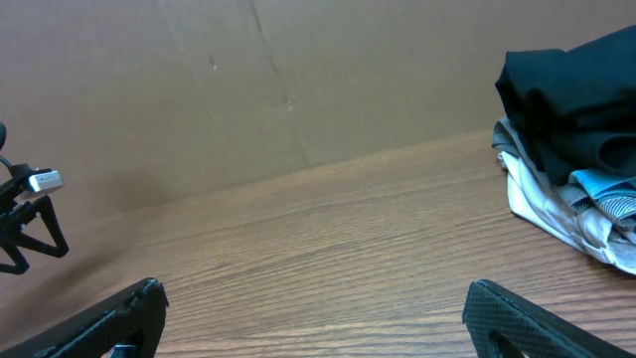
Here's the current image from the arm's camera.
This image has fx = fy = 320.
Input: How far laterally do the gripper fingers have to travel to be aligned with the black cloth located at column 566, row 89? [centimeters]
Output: Right 19.4 cm
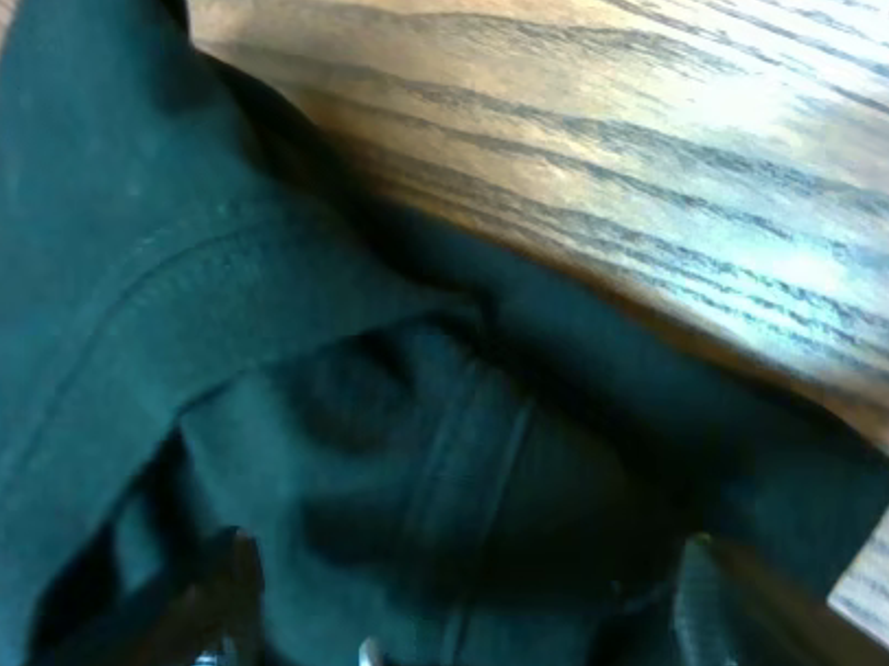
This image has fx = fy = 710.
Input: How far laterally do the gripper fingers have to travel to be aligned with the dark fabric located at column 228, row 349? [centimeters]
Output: Left 3.6 cm
